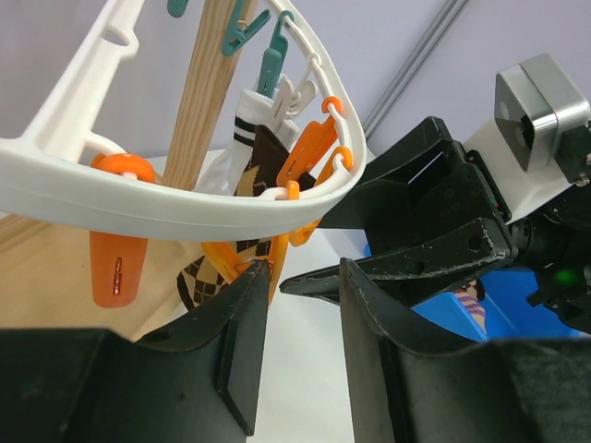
### Which way must you shift to be aligned with the teal clip at [235, 39]: left or right?
Left

### how far forward must the claw go to be level with the teal clip at [235, 39]
Roughly 27.6 centimeters

